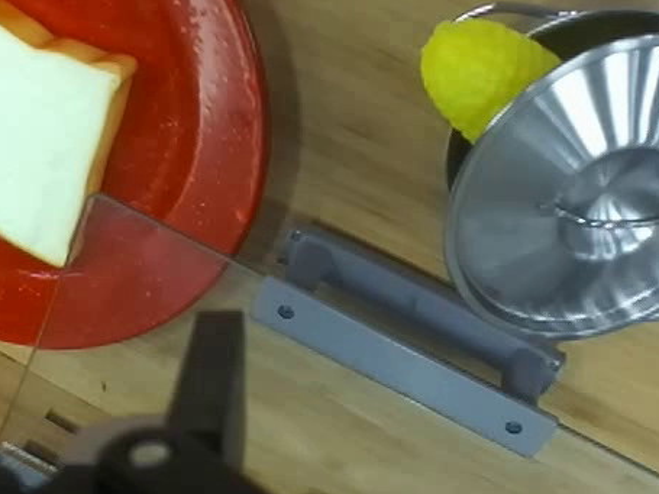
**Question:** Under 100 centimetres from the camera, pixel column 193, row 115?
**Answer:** yep

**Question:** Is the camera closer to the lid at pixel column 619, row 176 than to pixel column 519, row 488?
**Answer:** yep

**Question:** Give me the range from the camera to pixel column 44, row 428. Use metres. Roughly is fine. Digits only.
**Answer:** 0.52

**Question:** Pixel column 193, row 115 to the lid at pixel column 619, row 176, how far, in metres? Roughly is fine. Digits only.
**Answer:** 0.19

